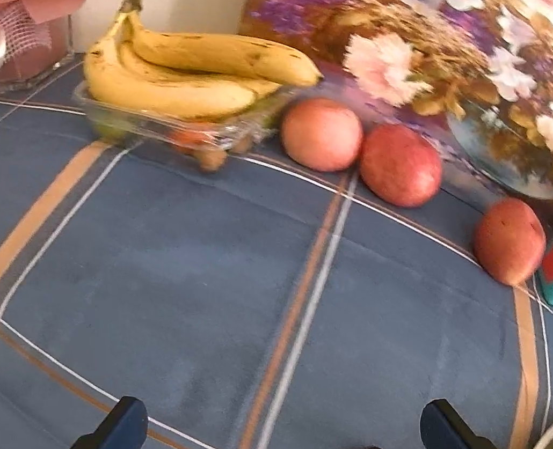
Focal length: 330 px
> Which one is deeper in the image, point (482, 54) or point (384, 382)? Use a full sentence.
Between point (482, 54) and point (384, 382), the one that lies farther from the camera is point (482, 54).
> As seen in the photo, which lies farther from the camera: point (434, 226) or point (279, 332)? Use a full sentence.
Between point (434, 226) and point (279, 332), the one lying at greater depth is point (434, 226).
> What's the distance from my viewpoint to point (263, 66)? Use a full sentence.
The scene depth at point (263, 66) is 246 mm.
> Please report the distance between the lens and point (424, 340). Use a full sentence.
The scene depth at point (424, 340) is 210 mm.
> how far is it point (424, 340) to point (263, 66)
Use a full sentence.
A straight line from point (424, 340) to point (263, 66) would be 243 mm long.
